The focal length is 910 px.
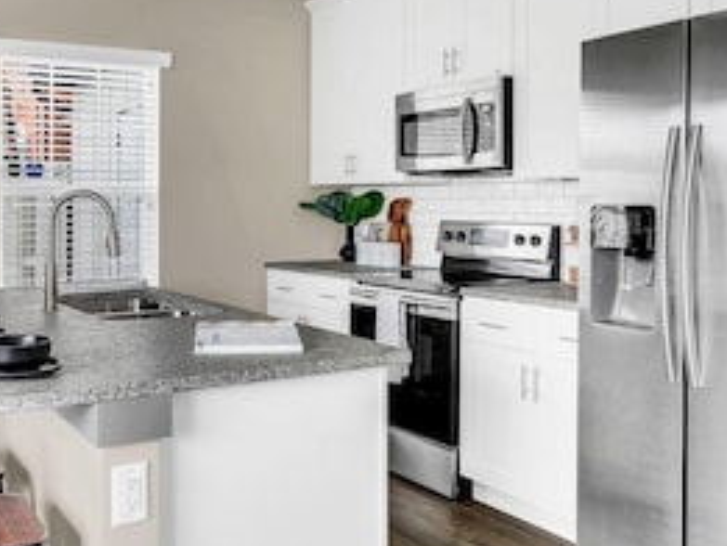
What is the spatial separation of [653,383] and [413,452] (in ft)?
5.48

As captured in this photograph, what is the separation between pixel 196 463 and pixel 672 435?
4.90ft

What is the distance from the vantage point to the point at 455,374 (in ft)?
13.3

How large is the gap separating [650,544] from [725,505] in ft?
1.03

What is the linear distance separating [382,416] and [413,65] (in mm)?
2789

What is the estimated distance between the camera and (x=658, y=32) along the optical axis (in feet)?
9.16

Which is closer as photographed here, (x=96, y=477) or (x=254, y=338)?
(x=96, y=477)

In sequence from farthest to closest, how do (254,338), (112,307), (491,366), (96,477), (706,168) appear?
(491,366) > (112,307) > (706,168) > (254,338) > (96,477)

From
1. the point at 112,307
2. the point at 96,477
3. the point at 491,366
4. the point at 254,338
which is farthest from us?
the point at 491,366

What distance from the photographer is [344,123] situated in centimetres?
525

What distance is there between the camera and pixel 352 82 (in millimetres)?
5167

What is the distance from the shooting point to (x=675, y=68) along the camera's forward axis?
2.73 metres

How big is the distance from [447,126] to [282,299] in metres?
1.47

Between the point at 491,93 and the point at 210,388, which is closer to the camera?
the point at 210,388

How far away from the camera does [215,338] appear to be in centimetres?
219

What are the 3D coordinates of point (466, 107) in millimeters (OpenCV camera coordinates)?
(465, -776, 4254)

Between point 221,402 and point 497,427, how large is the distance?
2.04 m

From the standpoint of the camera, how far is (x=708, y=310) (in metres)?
2.67

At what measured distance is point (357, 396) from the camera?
88.1 inches

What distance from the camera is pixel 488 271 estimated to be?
4.60 metres

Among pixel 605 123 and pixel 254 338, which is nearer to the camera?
pixel 254 338

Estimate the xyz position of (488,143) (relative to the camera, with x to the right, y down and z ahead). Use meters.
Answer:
(0.56, -0.60, 4.19)

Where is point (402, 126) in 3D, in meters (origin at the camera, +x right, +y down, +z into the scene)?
(0.19, -0.77, 4.76)
